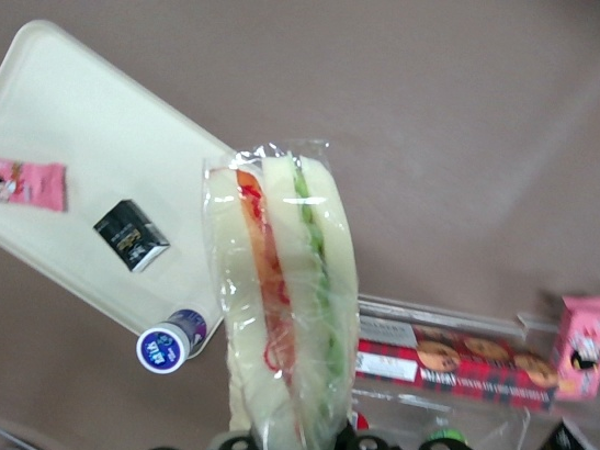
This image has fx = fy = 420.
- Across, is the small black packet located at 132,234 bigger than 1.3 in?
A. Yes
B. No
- A
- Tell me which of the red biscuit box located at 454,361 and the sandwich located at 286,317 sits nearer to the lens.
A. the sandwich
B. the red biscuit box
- A
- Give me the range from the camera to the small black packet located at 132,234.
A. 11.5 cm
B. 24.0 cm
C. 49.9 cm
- C
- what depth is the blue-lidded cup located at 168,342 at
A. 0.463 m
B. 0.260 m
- A
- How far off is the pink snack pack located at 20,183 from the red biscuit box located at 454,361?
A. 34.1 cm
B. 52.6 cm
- B
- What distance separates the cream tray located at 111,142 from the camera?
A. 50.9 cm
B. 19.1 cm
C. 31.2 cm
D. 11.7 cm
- A
